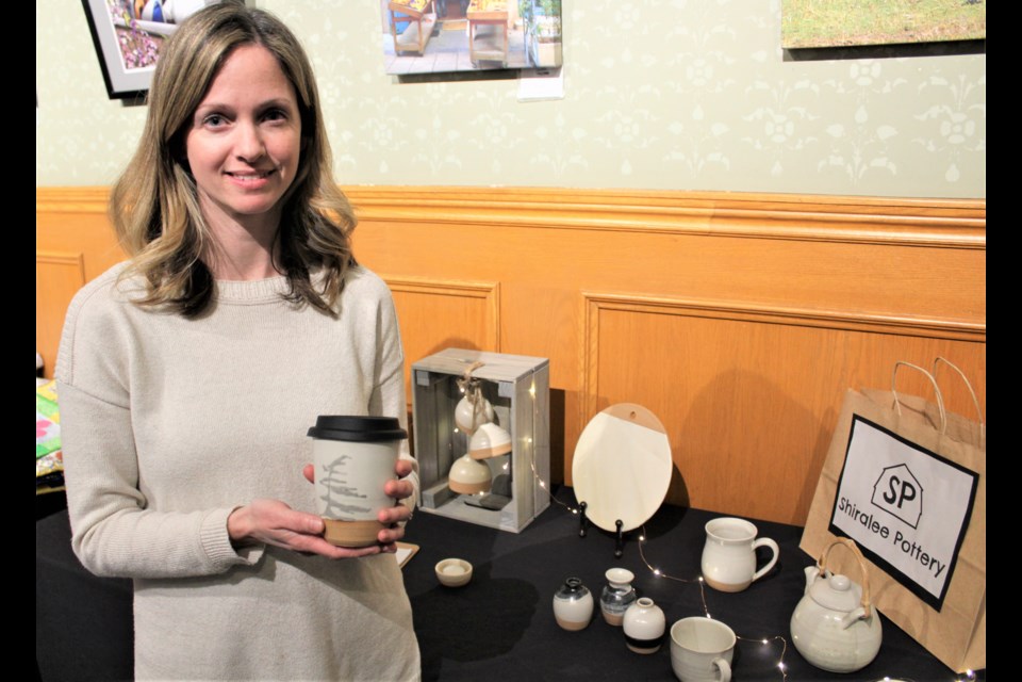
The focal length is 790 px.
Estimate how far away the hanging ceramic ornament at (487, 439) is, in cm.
159.9
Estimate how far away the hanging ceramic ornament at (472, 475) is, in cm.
161.1
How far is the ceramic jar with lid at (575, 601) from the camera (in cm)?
126.8
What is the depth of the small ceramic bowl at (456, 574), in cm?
141.1
